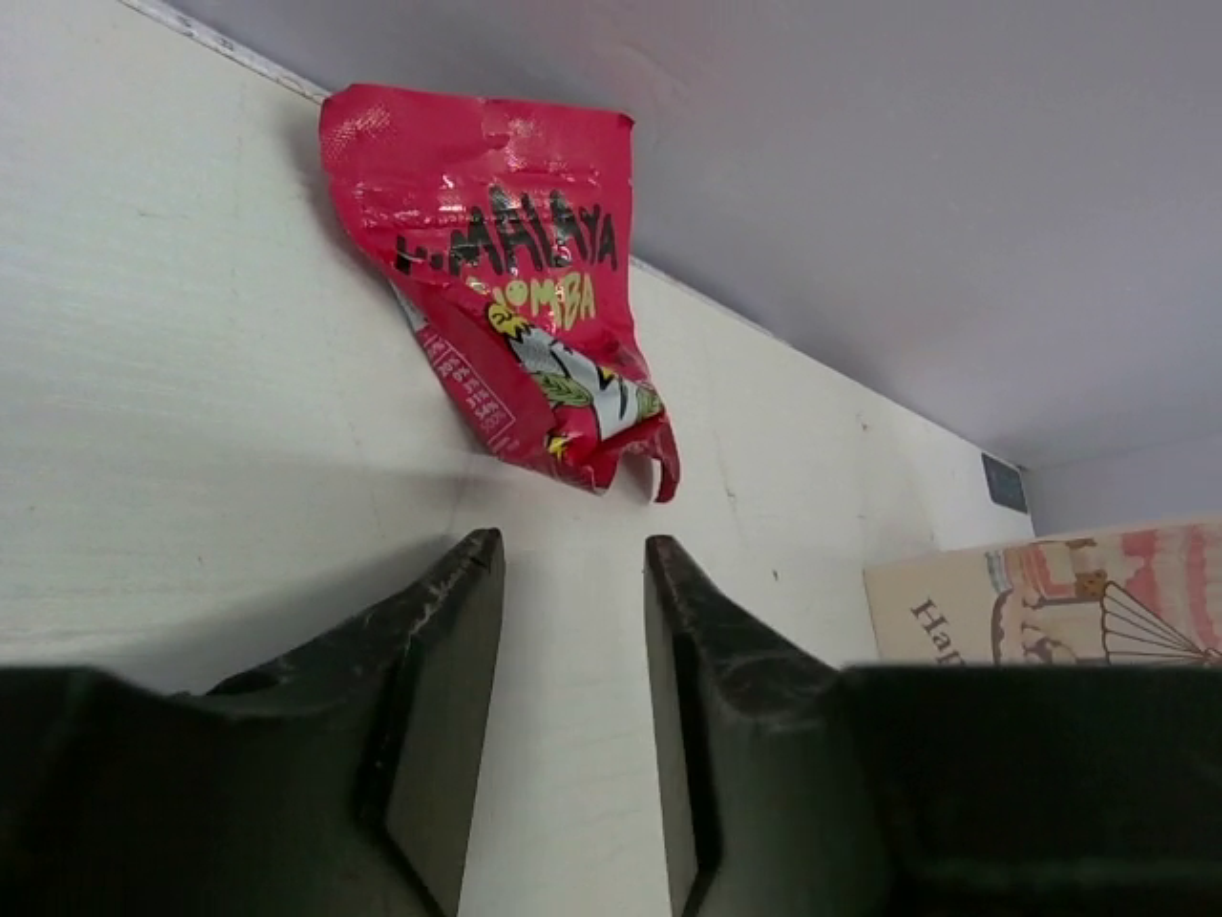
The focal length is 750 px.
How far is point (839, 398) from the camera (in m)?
0.318
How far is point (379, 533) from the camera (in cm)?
13.6
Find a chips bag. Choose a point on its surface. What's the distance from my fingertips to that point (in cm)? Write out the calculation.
Where the fingertips would meet: at (569, 550), depth ≈ 14.9 cm
Chips bag: at (489, 205), depth ≈ 15.8 cm
Ahead = object depth - fingertip depth = 15.8 - 14.9 = 0.9 cm
Right of the fingertips ≈ -1.7 cm
Down from the fingertips ≈ -7.2 cm
Straight-line distance = √(ahead² + right² + down²) = √(0.9² + (-1.7)² + (-7.2)²) = 7.5 cm
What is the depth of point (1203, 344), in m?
0.380
